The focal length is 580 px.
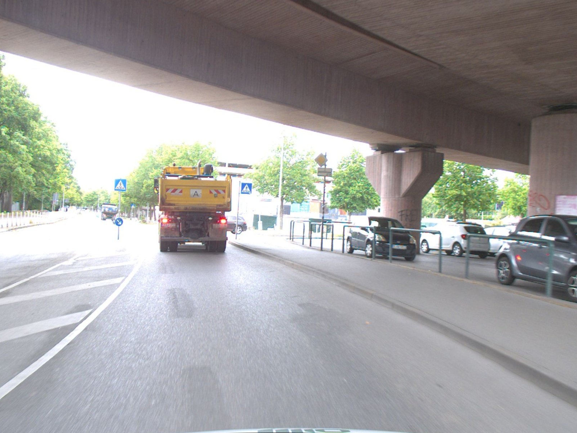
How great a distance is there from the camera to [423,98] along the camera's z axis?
26553 millimetres

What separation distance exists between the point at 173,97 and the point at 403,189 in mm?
11613

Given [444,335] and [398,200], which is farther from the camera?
[398,200]

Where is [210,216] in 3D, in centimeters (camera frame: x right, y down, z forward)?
(-285, 0, 2111)

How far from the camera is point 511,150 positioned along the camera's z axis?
98.3 ft

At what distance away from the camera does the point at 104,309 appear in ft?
29.5

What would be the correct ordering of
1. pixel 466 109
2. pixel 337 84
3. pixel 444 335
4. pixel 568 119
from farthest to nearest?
pixel 466 109
pixel 337 84
pixel 568 119
pixel 444 335

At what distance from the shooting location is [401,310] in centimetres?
919

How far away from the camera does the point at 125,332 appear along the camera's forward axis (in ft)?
24.1

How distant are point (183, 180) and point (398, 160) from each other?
10181 mm

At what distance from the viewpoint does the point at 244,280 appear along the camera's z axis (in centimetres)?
1321

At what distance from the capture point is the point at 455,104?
1084 inches

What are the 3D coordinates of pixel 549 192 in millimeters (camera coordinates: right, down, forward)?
(7839, -697, 17714)

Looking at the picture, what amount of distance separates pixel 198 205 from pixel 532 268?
1180cm

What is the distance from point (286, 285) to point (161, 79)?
32.1ft

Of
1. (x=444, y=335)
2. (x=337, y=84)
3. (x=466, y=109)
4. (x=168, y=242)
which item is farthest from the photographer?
(x=466, y=109)

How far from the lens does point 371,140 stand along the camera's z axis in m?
27.8

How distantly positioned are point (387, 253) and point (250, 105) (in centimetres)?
744

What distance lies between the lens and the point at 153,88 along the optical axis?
20905mm

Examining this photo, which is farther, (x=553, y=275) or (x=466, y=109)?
(x=466, y=109)

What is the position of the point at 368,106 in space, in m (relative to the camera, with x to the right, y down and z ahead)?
(3.34, -4.35, 24.38)

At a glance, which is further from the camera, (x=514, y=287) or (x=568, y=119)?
(x=568, y=119)

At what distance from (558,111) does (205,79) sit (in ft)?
36.4
